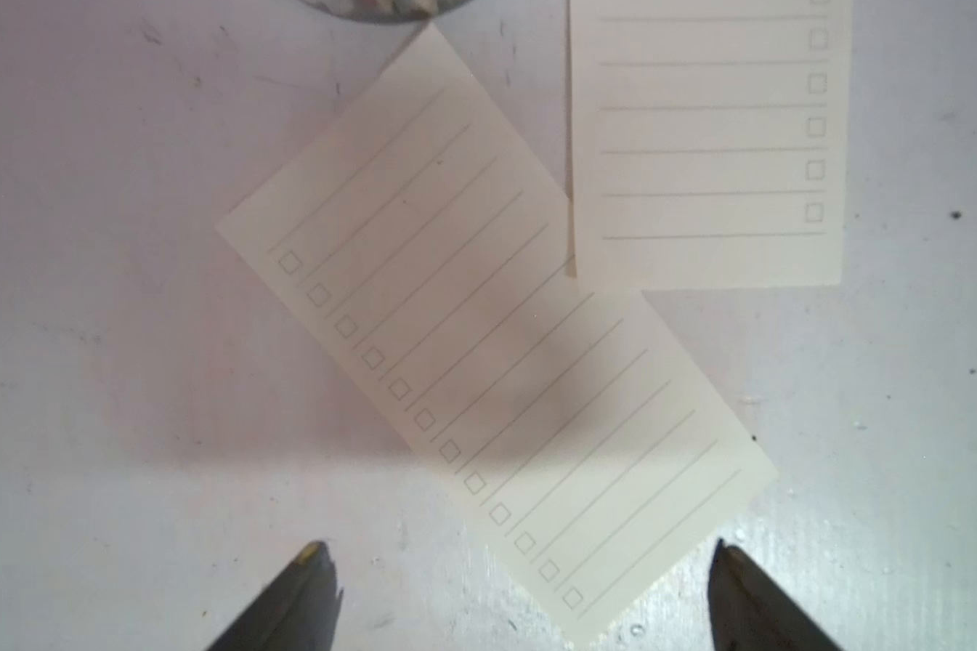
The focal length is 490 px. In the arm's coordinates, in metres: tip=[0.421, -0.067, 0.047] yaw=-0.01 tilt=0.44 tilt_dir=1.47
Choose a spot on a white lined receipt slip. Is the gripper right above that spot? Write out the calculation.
White lined receipt slip: pixel (588, 450)
Where the gripper would land: (511, 495)
Error right in the picture ≈ 0.020 m
Error up in the picture ≈ 0.011 m
Picture right, in the arm's axes = (cos(yaw), sin(yaw)) = (cos(-0.01), sin(-0.01)) = (1.000, -0.010)
Picture up, in the arm's axes = (-sin(yaw), cos(yaw)) = (0.010, 1.000)
Move = error right * picture right + error up * picture up = 0.020 * (1.000, -0.010) + 0.011 * (0.010, 1.000) = (0.020, 0.011) m
Target = tip + move = (0.421, -0.067) + (0.020, 0.011) = (0.441, -0.056) m
Distance to move = sqrt(0.020^2 + 0.011^2) = 0.023 m
Lined up (within 0.02 m)? 0.023 >= 0.02, so no
